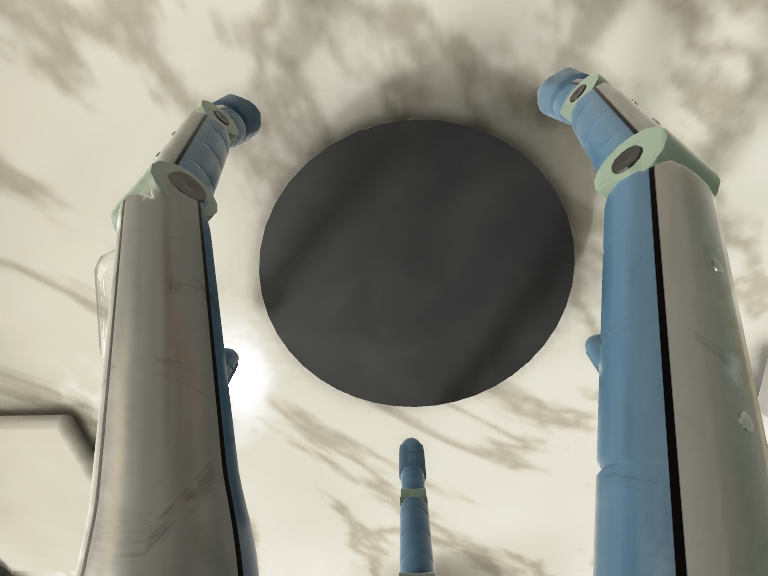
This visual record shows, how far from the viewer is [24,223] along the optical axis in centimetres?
18.9

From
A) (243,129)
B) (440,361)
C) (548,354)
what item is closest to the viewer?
(243,129)

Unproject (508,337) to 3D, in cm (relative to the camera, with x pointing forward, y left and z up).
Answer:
(18.3, -6.3, -2.5)

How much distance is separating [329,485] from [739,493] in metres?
0.286

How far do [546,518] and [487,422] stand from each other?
11.9 cm

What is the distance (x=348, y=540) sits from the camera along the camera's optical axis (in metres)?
0.306

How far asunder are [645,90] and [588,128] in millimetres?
107

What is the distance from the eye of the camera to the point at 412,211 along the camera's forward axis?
0.154 metres

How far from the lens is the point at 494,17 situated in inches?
5.74

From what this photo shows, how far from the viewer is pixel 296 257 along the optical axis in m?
0.167

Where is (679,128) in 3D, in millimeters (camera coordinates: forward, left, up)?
(162, -133, 72)

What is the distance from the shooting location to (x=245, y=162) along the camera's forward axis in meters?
0.173

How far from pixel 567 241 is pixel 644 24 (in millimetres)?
90

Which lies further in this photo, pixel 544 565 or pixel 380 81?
pixel 544 565

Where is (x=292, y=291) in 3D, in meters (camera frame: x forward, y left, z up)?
(0.174, 0.044, -0.002)

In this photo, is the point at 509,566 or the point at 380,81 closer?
the point at 380,81

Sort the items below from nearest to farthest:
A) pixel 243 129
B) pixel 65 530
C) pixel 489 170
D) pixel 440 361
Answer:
1. pixel 243 129
2. pixel 489 170
3. pixel 440 361
4. pixel 65 530

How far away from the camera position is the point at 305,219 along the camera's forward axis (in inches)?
6.25

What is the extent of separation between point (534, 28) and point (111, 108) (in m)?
0.188

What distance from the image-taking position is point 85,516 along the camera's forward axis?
0.919 ft

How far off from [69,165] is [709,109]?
0.298 metres

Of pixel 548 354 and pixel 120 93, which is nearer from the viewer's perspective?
pixel 120 93

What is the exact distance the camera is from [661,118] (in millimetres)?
160
